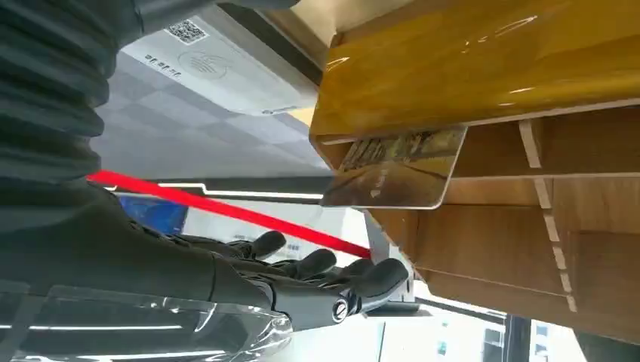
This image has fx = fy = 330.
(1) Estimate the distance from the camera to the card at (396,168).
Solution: roughly 0.128 meters
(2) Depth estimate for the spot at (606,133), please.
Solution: roughly 0.116 meters
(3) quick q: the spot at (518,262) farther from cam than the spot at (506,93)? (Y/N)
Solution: Y
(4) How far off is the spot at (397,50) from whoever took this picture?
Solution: roughly 0.154 meters
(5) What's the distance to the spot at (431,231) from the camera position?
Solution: roughly 0.245 meters
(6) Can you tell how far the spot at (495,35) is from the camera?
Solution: roughly 0.121 meters
